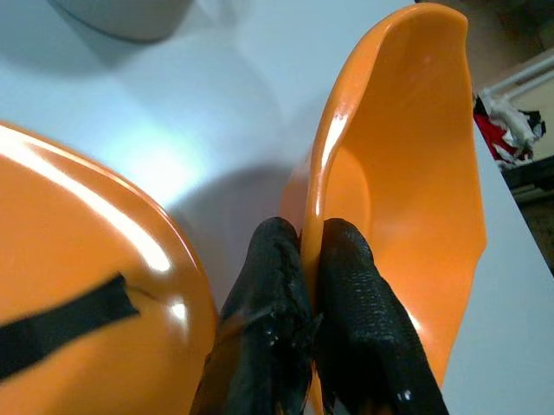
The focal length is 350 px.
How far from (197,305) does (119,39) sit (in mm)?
136

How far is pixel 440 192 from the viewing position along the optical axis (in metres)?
0.201

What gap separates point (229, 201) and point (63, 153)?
8.0cm

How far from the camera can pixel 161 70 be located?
18.3 centimetres

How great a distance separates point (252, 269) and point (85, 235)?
3.99 inches

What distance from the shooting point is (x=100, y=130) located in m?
0.156

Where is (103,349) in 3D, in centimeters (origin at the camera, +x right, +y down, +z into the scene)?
(-6.6, 5.5, 13.5)

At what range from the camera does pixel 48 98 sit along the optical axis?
0.146 metres

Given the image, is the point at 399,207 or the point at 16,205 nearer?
the point at 16,205

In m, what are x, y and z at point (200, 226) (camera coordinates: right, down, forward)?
(-0.037, 0.009, 0.173)

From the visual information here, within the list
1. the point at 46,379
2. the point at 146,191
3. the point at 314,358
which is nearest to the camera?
the point at 314,358

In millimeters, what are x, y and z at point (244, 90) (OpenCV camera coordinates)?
(-18, -70, 211)

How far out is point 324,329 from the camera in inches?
2.58

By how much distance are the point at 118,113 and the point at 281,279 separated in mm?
137

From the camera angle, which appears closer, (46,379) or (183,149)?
(46,379)

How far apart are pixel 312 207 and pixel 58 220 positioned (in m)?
0.109

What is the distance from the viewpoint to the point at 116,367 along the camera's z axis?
0.448 feet

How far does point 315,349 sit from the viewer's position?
0.217 ft

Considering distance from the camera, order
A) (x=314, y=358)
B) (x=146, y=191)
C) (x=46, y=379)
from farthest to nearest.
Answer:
(x=146, y=191)
(x=46, y=379)
(x=314, y=358)

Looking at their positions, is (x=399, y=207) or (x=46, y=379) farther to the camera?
(x=399, y=207)

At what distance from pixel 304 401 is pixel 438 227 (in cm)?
16.8

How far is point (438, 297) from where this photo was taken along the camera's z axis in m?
0.211

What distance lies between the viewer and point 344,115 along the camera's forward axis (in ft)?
0.263
